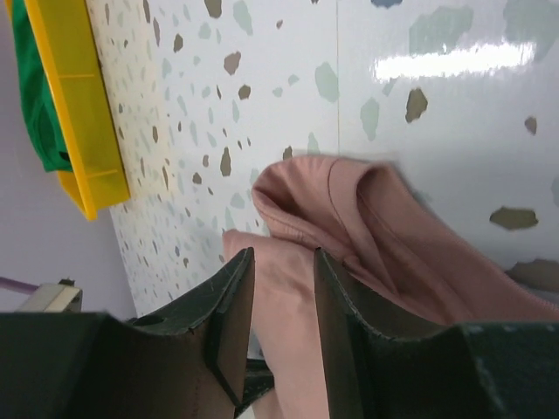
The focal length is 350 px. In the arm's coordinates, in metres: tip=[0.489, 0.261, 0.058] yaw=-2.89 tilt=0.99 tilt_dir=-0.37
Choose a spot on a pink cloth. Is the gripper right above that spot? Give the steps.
Pink cloth: at (352, 209)
Where the gripper would land: (333, 237)
Offset right in the picture ≈ 0.012 m
Offset up in the picture ≈ 0.018 m
Picture right, in the arm's axes = (cos(yaw), sin(yaw)) = (cos(-2.89), sin(-2.89)) = (-0.969, -0.249)
Picture up, in the arm's axes = (-sin(yaw), cos(yaw)) = (0.249, -0.969)
Move = offset right · picture right + offset up · picture up = 0.012 · (-0.969, -0.249) + 0.018 · (0.249, -0.969) = (-0.007, -0.020) m
New position = tip + move = (0.489, 0.261) + (-0.007, -0.020) = (0.482, 0.241) m
Length of the move = √((-0.007)² + (-0.020)²) = 0.021 m
Lined up (within 0.02 m)? 0.021 ≥ 0.02, so no
